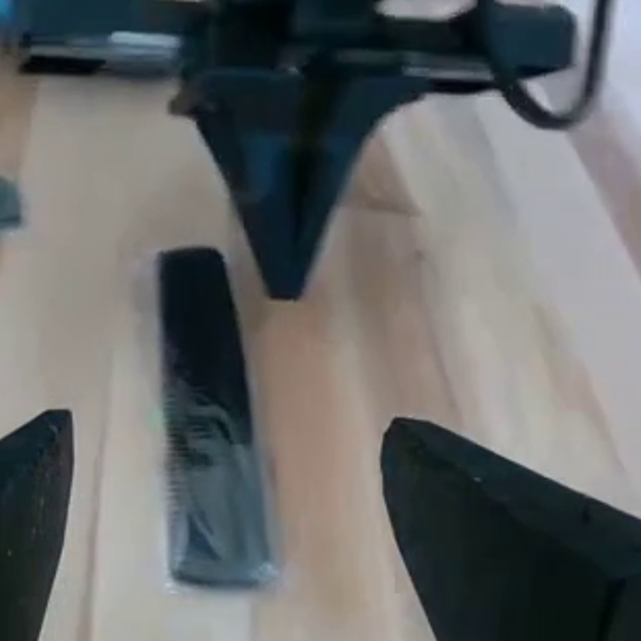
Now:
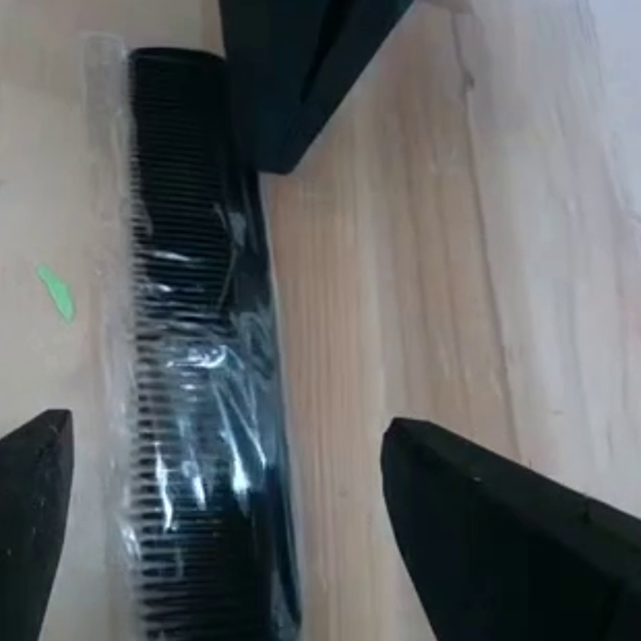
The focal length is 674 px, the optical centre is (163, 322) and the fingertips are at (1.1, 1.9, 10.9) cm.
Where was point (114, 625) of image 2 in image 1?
[156, 564]
